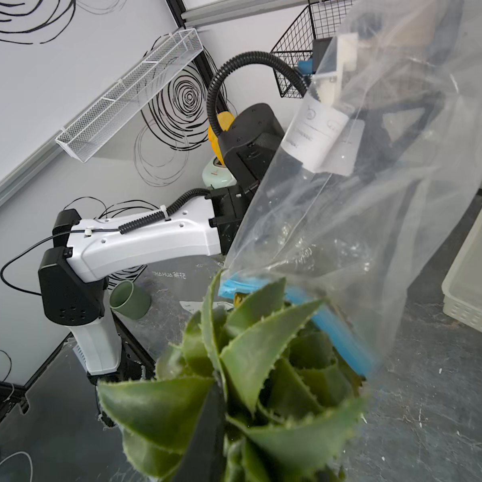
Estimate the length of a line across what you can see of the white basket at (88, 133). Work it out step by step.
Physical size ≈ 10.0 cm
Opposite edges: (119, 78), (144, 105)
Apparent size = √((144 - 119)² + (105 - 78)²) = 37 px
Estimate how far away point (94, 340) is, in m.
0.45
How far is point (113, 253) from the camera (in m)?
0.33
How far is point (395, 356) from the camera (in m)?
0.49
